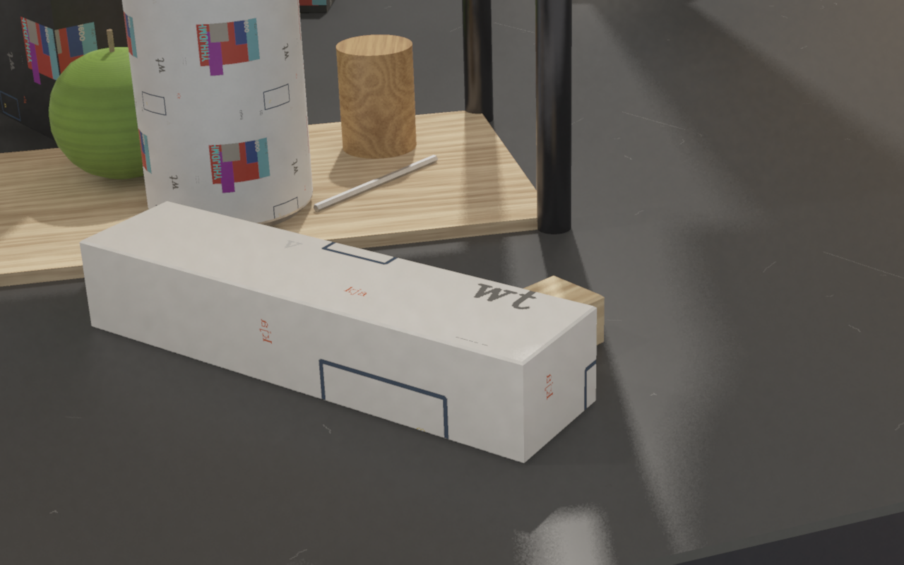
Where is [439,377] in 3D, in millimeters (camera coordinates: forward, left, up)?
(481, 4, -31)

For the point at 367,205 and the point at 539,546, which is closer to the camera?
the point at 539,546

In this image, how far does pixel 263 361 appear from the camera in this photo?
0.53 meters

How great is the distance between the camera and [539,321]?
0.48 metres

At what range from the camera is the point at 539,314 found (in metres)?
0.49

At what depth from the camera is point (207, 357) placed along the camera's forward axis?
54.3cm

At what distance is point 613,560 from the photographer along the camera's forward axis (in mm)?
426

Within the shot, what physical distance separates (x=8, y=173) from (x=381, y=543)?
1.207 ft

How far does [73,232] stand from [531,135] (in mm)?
243

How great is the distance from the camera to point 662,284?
1.953 feet

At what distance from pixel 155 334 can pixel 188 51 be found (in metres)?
0.12

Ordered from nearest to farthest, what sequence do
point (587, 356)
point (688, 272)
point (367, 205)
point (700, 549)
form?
point (700, 549), point (587, 356), point (688, 272), point (367, 205)

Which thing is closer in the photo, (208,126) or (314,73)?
(208,126)

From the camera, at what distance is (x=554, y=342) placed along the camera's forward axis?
1.556ft

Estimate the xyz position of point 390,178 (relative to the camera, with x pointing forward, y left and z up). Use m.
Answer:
(0.693, 0.029, 0.049)

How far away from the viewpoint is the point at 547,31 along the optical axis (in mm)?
608

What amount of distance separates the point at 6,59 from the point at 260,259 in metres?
0.33

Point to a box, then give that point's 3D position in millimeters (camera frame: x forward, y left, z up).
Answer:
(348, 325), at (496, 35, -15)
